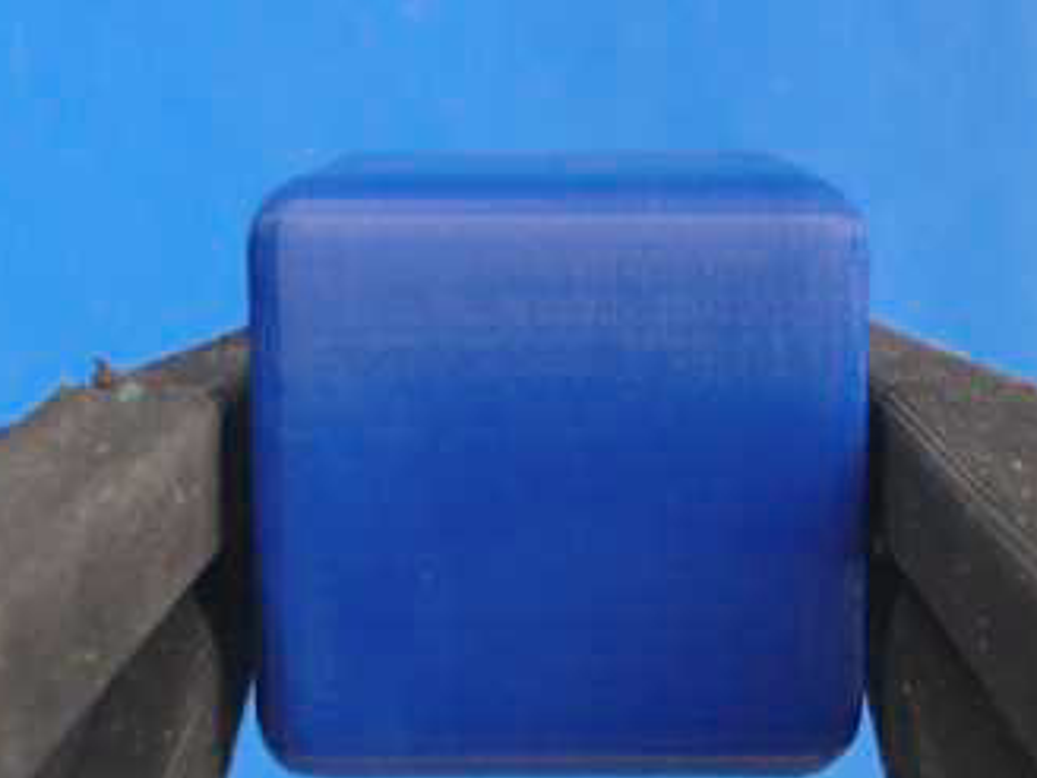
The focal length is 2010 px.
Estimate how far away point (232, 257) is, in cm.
37.1
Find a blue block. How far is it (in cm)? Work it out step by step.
Position in the image: (558, 460)
Opposite edges: (251, 466), (867, 466)
Apparent size = 867 − 251 = 616 px
True size ≈ 4.0 cm
Depth = focal length × true size / apparent size = 2010 × 4.0 / 616 = 13.1 cm
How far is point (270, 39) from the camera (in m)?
0.368
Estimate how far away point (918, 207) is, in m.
0.368
